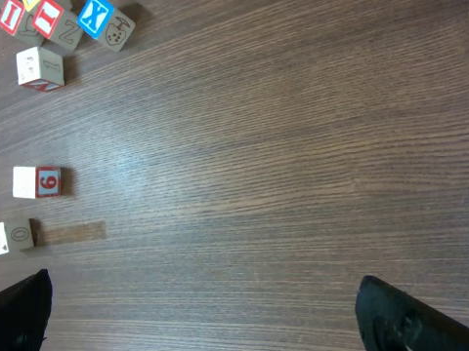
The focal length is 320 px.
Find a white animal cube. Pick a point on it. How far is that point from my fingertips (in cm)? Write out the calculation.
Where the fingertips would meet: at (203, 291), depth ≈ 9.5 cm
White animal cube: at (38, 62), depth ≈ 28.4 cm
Forward = object depth - fingertip depth = 28.4 - 9.5 = 18.9 cm
Right of the fingertips ≈ -14.9 cm
Down from the fingertips ≈ -13.6 cm
Total distance = √(forward² + right² + down²) = √(18.9² + (-14.9)² + (-13.6)²) = 27.6 cm
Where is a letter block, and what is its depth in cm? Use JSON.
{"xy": [15, 19], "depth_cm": 29.5}
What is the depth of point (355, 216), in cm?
21.2
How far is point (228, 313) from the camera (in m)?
0.25
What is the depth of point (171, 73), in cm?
26.5
